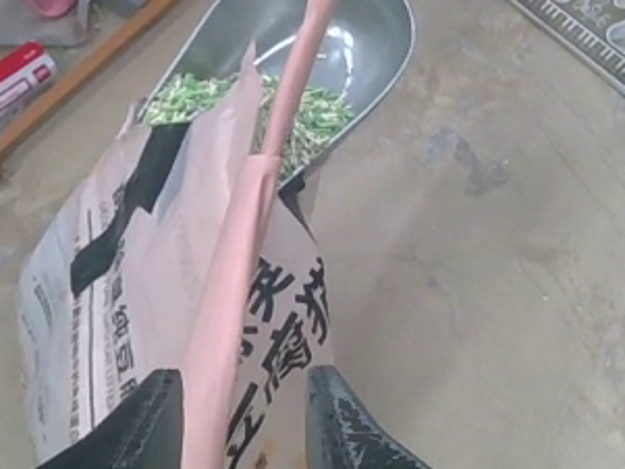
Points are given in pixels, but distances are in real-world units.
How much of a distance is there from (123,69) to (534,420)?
34.8 cm

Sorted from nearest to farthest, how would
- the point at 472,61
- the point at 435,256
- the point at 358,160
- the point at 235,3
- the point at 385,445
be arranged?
the point at 385,445
the point at 235,3
the point at 435,256
the point at 358,160
the point at 472,61

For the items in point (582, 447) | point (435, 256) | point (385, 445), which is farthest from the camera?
point (435, 256)

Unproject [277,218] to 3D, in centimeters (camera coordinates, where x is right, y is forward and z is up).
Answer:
(-1.3, 28.4, 0.5)

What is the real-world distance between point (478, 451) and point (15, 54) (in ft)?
1.20

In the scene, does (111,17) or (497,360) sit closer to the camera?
(497,360)

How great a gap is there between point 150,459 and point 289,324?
178 mm

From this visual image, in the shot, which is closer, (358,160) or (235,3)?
(235,3)

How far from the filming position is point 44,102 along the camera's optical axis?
505 mm

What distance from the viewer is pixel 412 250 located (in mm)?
488

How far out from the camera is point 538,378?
0.45 m

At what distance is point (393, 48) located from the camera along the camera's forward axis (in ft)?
1.13

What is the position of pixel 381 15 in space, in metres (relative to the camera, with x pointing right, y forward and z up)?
(0.029, 0.347, 0.093)

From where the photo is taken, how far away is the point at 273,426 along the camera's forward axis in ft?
0.93

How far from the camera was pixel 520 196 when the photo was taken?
50.6 cm

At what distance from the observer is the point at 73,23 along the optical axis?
0.56 meters

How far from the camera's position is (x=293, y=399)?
29.4cm

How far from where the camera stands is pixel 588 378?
451 mm

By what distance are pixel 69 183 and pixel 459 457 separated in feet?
0.95

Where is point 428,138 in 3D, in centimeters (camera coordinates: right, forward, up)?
(7.5, 52.6, 6.2)

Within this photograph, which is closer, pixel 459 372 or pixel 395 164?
pixel 459 372

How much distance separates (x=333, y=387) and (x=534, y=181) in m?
0.41

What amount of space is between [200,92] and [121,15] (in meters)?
0.28
